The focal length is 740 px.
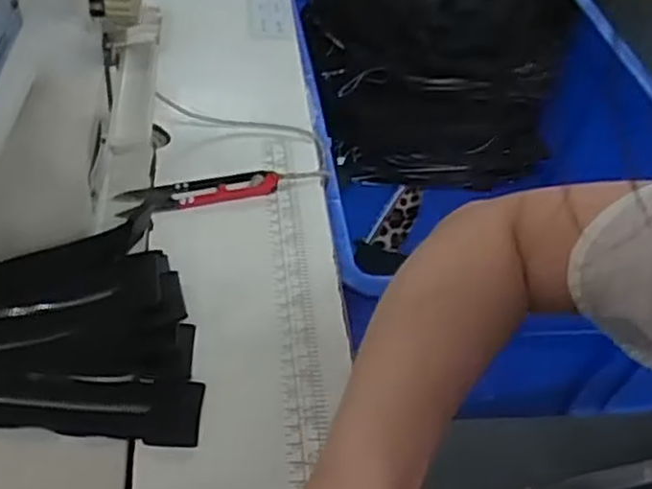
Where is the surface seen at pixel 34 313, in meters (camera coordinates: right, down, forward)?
(-0.151, 0.036, 0.376)

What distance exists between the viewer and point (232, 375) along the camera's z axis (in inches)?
14.78

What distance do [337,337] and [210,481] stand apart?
0.107 metres

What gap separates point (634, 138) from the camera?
86.9 cm

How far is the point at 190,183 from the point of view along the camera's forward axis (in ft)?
1.556

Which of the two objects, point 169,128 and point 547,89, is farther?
point 547,89

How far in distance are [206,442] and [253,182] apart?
187 mm

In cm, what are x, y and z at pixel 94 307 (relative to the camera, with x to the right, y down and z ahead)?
(-11.9, 3.2, 37.5)

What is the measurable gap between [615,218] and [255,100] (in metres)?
0.410

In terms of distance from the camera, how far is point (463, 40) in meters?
0.781

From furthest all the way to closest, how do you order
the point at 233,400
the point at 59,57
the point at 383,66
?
the point at 383,66 > the point at 59,57 > the point at 233,400

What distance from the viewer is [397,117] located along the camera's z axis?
82.6cm

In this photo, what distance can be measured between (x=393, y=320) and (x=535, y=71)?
0.597 metres

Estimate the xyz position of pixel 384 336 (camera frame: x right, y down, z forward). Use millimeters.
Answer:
(25, 40, 320)

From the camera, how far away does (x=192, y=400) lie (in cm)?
36.2

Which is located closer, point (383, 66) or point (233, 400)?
point (233, 400)

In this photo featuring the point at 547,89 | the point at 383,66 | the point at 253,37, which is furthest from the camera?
the point at 547,89

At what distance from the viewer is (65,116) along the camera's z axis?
1.662 ft

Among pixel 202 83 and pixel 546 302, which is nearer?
pixel 546 302

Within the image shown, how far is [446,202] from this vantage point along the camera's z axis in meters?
0.867

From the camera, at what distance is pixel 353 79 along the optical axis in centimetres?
78.3

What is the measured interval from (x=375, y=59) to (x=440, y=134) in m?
0.131

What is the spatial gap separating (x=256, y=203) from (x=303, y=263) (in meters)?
0.056
